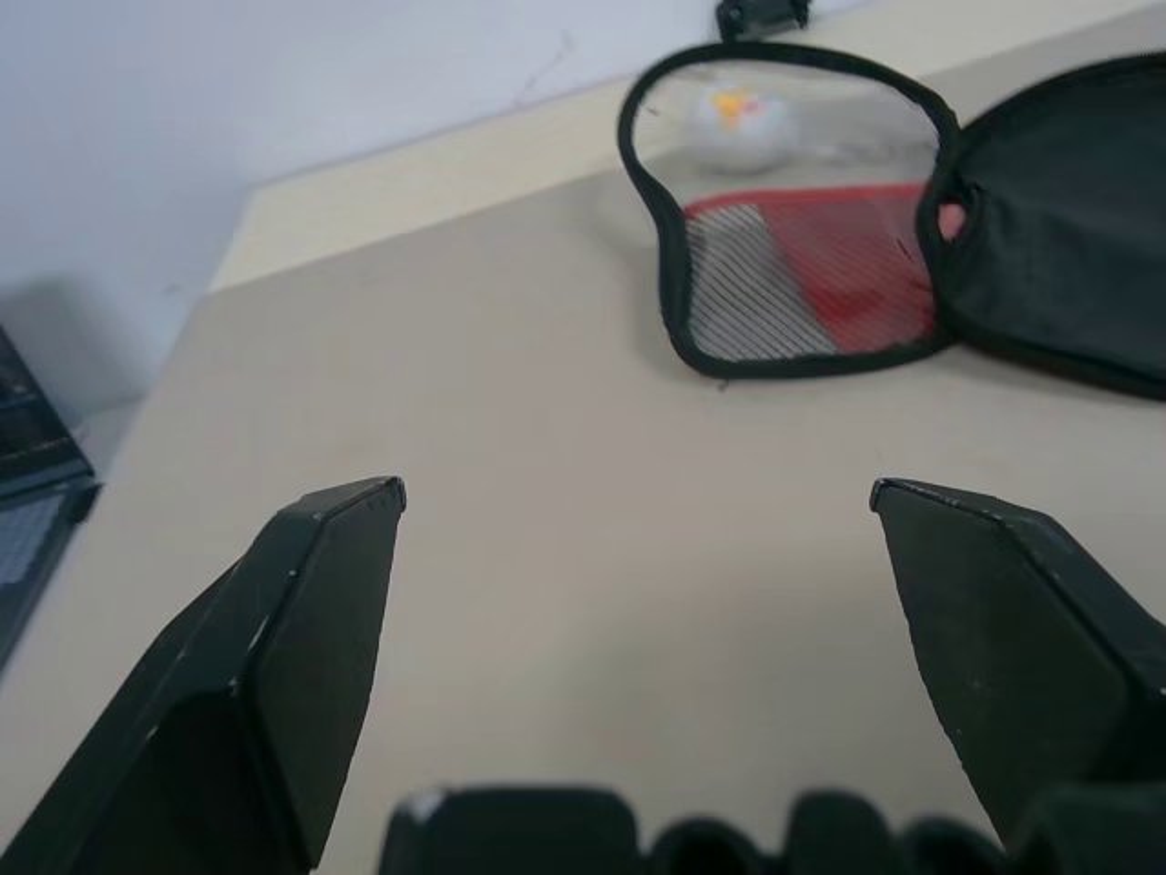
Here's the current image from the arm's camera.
**Question:** How wide do my fingers need to spread to hold the small white plush charm?
Options: 11.4 centimeters | 5.6 centimeters
**Answer:** 5.6 centimeters

**Question:** The small white plush charm — depth?
Options: 65.9 centimeters | 22.1 centimeters | 12.8 centimeters | 38.2 centimeters
**Answer:** 38.2 centimeters

